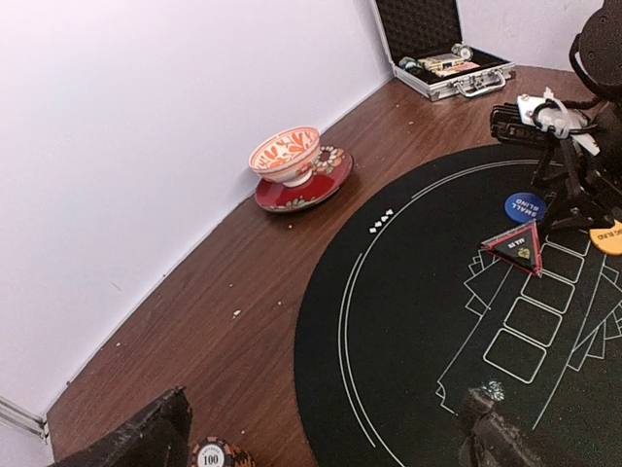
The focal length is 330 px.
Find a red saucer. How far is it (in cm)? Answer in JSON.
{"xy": [333, 165], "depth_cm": 49.3}
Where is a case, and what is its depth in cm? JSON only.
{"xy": [418, 28], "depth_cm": 62.8}
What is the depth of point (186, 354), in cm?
34.9
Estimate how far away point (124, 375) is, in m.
0.357
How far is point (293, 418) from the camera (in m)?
0.255
